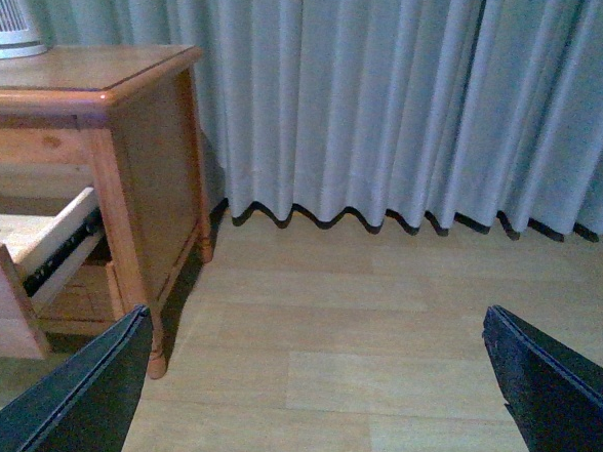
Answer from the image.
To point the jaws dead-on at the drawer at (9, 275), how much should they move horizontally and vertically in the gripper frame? 25.7 cm left, then 15.1 cm down
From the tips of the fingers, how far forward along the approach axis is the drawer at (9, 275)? 22.1 cm
